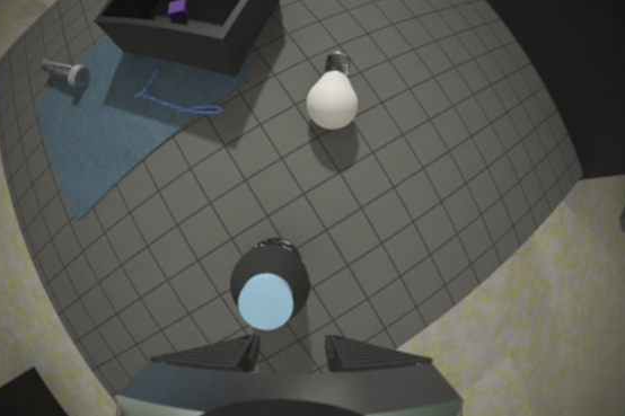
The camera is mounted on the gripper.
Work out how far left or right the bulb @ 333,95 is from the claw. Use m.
right: 0.035m
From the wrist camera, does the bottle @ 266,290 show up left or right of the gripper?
left
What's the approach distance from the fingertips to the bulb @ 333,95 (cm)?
roughly 11.7cm
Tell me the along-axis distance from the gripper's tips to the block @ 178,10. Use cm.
roughly 13.8cm
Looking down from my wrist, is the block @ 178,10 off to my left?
yes
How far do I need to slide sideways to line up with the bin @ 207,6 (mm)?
left: 114mm
